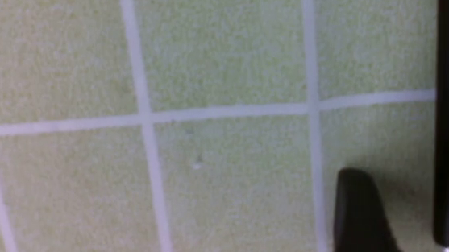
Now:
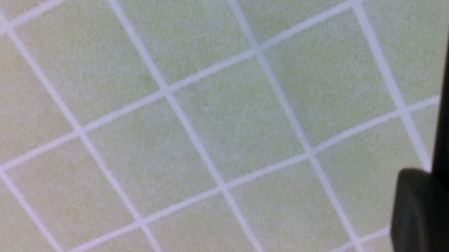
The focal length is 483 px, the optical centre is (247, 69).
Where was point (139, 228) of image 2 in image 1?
out of view
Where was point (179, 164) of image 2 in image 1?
[119, 234]
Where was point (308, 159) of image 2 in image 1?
out of view
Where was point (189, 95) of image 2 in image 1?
[180, 137]
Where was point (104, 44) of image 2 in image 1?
[76, 12]
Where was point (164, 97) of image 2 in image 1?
[137, 127]
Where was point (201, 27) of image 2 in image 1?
[242, 43]
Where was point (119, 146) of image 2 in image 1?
[36, 176]
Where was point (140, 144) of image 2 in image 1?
[71, 184]
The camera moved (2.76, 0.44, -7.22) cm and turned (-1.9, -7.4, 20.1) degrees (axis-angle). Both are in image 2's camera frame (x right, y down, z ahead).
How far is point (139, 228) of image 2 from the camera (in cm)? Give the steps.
Match in image 1: out of view, so can't triangulate
Depth ~ 21.3 cm
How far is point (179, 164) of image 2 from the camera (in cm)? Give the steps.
Match in image 1: (119, 234)
Lens distortion: small
Without the rotation = (119, 234) rotated by (1.9, 7.4, -20.1) degrees = (243, 236)
Disparity in y = 236 - 164 = 72 px
Pixels from centre = 236 - 69 = 167 px
Depth = (focal length * move down - pixels from centre * move ahead) / disparity = (483 * 0.44 - 167 * (-7.22)) / 72 = (212.52 - (-1205.74)) / 72 = 1418.26 / 72 = 19.7 cm
